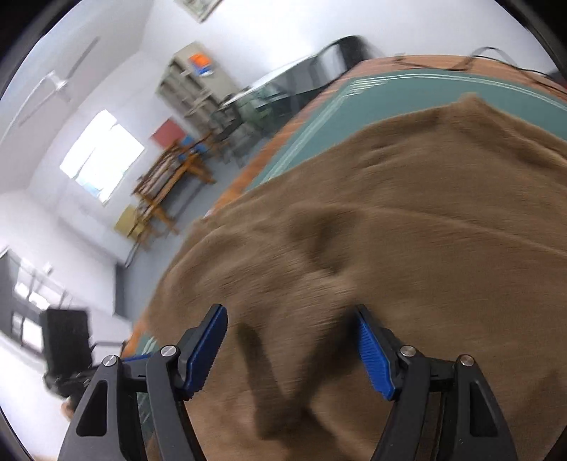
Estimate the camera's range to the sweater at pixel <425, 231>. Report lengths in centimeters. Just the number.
9.8

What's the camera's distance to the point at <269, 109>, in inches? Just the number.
80.7

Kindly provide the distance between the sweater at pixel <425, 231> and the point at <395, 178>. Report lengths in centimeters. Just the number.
5.1

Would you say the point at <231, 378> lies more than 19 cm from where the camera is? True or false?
False

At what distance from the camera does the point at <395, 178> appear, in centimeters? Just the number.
13.2

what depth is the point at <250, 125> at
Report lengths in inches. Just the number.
96.9

